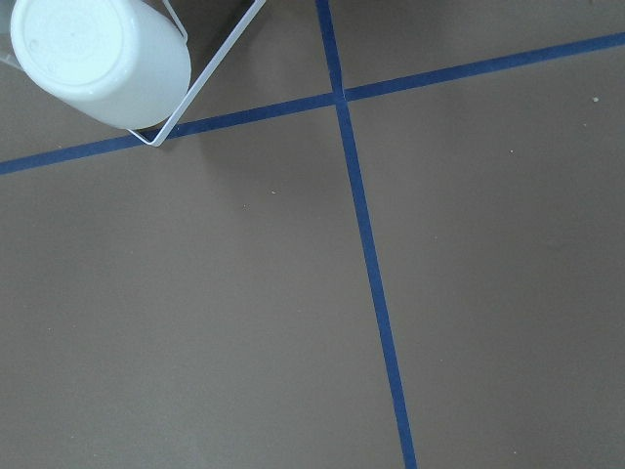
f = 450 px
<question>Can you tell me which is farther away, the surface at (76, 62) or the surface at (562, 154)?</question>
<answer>the surface at (562, 154)</answer>
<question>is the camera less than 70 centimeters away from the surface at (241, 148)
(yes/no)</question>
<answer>yes</answer>
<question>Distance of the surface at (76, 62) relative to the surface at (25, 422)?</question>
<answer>33.7 centimeters</answer>
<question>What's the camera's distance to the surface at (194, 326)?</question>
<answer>38.2 centimeters</answer>
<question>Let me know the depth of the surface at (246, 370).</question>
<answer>38.5 centimeters</answer>
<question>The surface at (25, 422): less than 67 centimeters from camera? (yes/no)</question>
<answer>yes</answer>
